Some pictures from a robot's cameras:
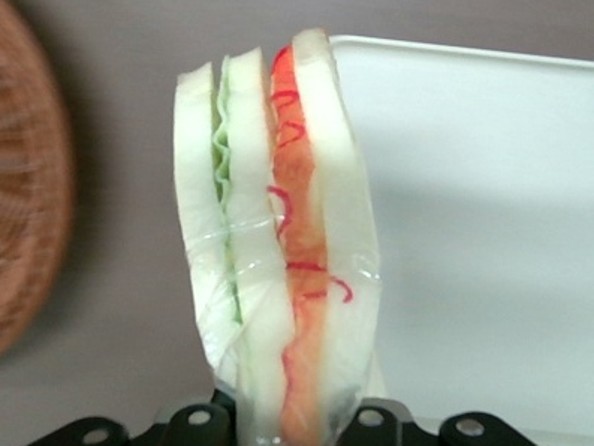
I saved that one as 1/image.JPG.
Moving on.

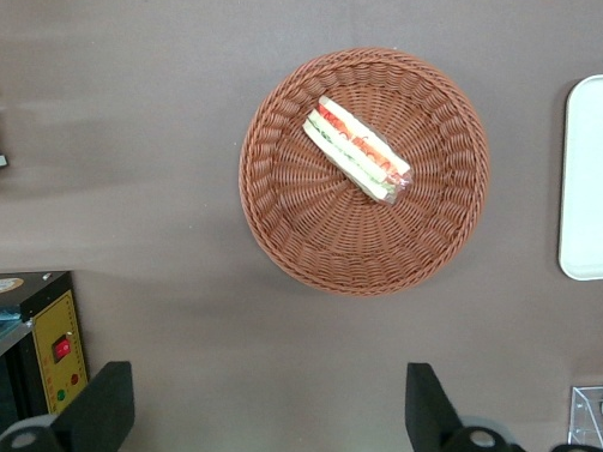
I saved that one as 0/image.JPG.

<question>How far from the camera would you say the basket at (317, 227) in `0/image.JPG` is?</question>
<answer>60.4cm.</answer>
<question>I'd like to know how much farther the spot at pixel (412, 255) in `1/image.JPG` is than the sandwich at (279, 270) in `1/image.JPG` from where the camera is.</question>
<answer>23.3cm.</answer>
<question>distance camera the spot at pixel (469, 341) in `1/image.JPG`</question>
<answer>38.2cm.</answer>
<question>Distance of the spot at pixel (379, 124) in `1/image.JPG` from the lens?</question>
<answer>35.4cm.</answer>
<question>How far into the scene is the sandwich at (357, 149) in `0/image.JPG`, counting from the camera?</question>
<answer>49.4cm.</answer>
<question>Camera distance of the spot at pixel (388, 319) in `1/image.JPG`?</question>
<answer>38.4cm.</answer>
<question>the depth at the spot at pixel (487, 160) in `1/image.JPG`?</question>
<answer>35.3cm.</answer>
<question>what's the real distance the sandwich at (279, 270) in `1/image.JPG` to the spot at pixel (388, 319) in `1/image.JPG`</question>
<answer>25.8cm.</answer>
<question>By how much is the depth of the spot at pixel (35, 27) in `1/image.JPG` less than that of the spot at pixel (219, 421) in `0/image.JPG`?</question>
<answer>32.8cm.</answer>
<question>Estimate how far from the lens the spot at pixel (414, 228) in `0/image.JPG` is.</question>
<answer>60.1cm.</answer>
